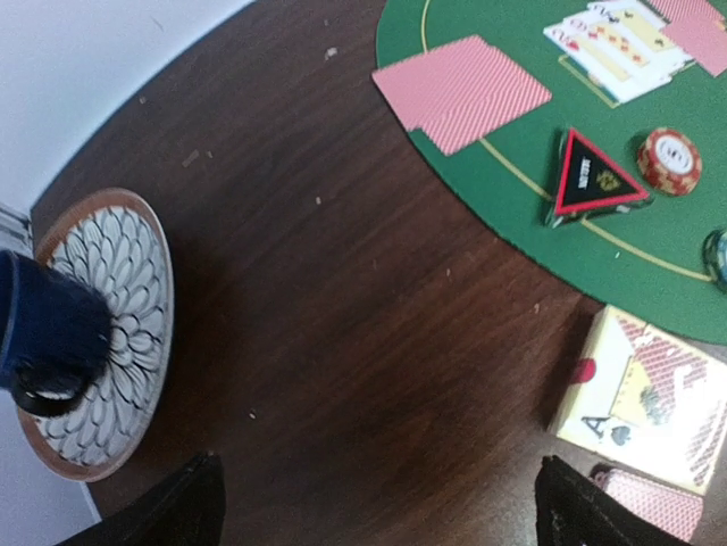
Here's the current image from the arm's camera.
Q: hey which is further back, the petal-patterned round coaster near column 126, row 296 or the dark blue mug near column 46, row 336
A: the petal-patterned round coaster
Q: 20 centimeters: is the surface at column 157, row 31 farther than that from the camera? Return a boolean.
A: true
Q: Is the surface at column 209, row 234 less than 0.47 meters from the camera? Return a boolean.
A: true
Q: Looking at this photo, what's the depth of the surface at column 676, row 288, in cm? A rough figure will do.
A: 16 centimeters
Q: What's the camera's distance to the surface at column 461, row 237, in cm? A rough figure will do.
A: 20 centimeters
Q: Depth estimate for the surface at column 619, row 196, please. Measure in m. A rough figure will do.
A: 0.17 meters
